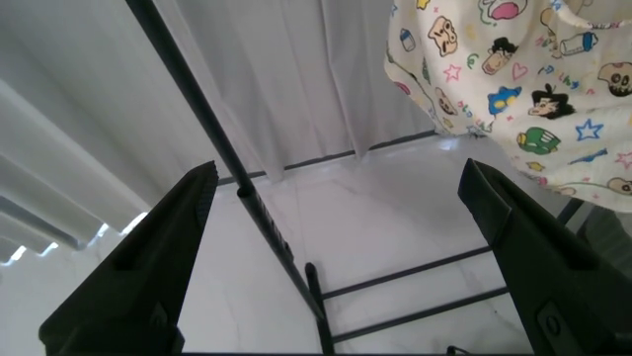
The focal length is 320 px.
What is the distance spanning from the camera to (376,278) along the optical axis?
109.3cm

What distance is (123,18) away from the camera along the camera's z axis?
907mm

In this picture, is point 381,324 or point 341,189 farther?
point 341,189

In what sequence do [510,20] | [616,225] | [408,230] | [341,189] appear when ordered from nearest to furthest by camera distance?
1. [510,20]
2. [616,225]
3. [408,230]
4. [341,189]

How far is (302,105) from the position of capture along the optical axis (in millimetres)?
1245

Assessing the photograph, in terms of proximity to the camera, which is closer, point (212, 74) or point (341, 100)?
point (212, 74)

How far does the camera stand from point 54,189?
115.1cm

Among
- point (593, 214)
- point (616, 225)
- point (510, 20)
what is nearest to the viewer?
point (510, 20)

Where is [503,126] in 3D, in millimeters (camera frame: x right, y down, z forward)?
(252, -71, 420)

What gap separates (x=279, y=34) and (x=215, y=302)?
3.099ft

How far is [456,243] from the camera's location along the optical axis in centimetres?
111.3

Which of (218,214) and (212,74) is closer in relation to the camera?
(212,74)

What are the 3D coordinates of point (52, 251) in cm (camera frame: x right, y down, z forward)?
(-113.9, 31.6, 139.5)

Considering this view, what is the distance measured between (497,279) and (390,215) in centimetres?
40.4

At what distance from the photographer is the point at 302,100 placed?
123.0cm

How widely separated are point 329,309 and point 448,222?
1.741 ft

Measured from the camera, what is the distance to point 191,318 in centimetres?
112.2

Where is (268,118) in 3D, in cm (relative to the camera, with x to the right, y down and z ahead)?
(-17.3, -24.0, 125.5)

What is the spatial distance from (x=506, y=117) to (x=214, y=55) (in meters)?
0.885

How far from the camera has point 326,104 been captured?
1.261 m

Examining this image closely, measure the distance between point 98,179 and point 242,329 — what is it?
77.6 centimetres

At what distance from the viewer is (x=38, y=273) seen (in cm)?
134.1

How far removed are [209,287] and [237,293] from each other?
11.5 cm
